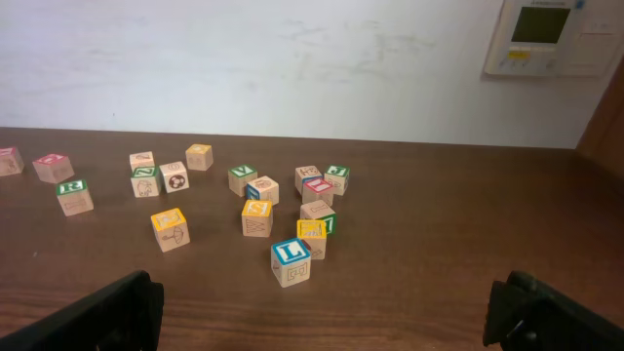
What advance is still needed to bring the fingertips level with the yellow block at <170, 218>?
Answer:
About 21.7 cm along the axis.
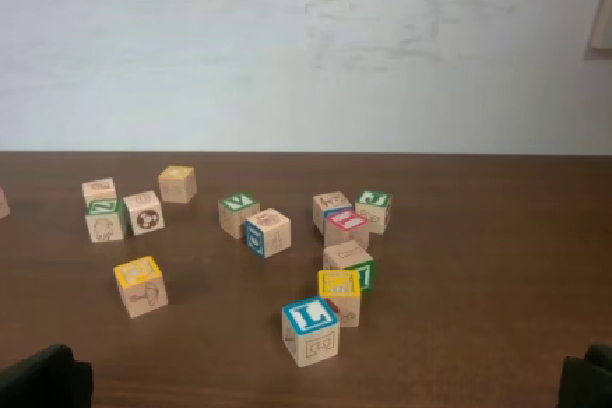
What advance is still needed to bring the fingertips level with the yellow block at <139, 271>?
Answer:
About 22.2 cm along the axis.
